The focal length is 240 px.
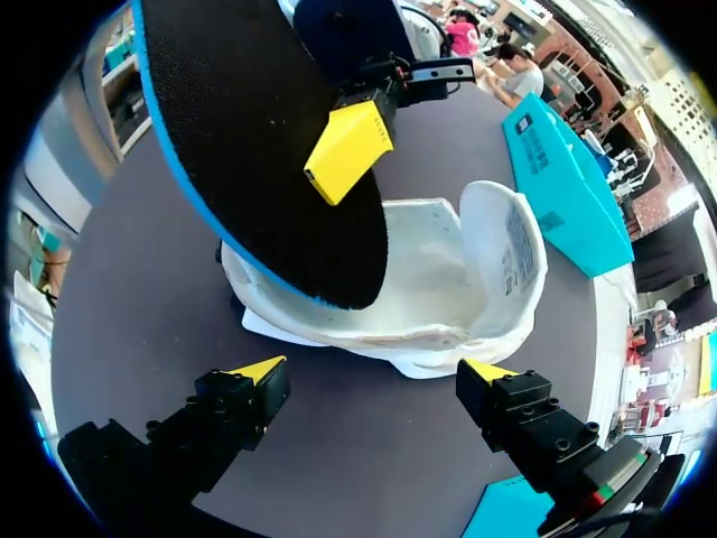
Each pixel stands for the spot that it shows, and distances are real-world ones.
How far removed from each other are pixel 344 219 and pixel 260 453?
0.207 m

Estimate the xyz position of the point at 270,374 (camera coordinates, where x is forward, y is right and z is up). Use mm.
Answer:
(86, -44, -42)

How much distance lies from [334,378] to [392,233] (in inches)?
5.13

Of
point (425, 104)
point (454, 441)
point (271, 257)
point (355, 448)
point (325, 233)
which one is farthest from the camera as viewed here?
point (425, 104)

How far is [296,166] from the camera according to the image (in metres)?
0.070

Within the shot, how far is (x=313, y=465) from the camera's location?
156mm

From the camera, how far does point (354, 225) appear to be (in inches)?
3.91

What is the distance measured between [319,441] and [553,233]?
46.1cm

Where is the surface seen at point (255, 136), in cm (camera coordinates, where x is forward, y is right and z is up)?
(5.4, -3.5, 4.1)

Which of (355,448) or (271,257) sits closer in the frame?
(271,257)

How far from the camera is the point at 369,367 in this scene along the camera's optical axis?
20.1 cm

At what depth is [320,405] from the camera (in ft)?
0.584

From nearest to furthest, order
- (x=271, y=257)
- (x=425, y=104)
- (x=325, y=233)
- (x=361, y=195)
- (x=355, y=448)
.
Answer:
1. (x=271, y=257)
2. (x=325, y=233)
3. (x=361, y=195)
4. (x=355, y=448)
5. (x=425, y=104)

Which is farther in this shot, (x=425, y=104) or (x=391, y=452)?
(x=425, y=104)

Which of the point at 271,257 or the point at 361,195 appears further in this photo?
the point at 361,195

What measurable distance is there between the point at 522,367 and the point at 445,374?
142 mm

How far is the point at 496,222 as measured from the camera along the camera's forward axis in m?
0.100

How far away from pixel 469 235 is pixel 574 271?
44.0 centimetres

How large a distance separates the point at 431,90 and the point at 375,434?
0.272 metres

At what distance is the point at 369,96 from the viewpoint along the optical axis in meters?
0.081

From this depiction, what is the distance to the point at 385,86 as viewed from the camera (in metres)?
0.089

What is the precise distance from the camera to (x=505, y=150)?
41.3 centimetres

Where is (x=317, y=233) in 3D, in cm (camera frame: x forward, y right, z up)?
(8.0, -2.0, 1.5)
